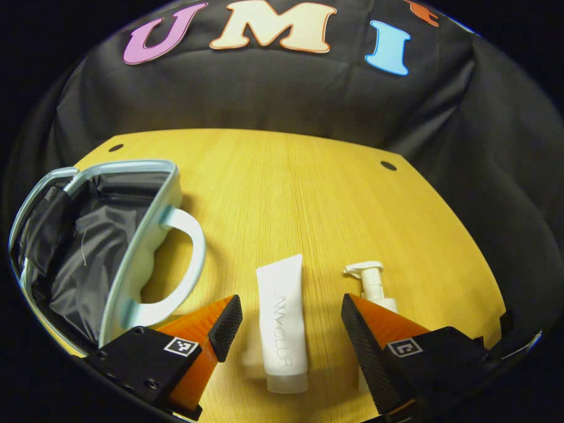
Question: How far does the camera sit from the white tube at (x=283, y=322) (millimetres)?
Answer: about 154 mm

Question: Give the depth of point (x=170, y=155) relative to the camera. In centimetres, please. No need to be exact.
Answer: about 41 cm

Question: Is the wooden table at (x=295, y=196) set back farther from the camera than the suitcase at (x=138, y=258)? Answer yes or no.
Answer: yes

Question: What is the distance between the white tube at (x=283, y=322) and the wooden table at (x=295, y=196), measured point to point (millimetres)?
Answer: about 235 mm

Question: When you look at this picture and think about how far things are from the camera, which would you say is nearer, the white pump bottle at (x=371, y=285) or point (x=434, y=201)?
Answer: the white pump bottle at (x=371, y=285)

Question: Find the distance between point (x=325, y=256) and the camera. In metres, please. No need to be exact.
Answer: about 0.25 m

